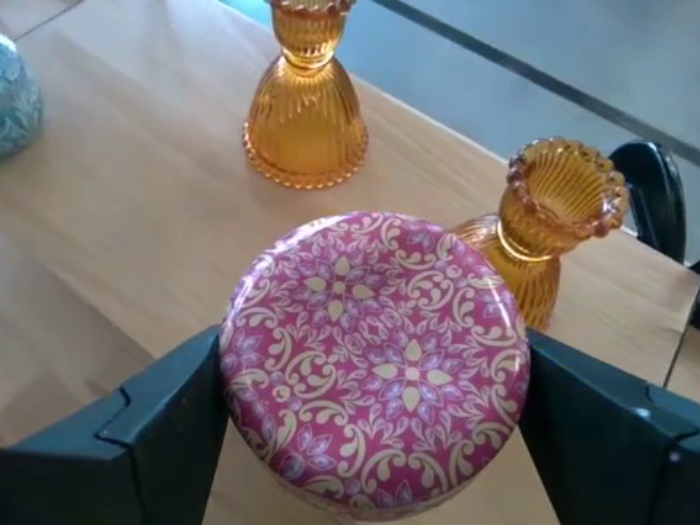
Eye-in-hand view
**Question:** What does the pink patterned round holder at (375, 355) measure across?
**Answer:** 5.7 centimeters

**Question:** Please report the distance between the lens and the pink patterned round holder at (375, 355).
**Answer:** 8.6 centimeters

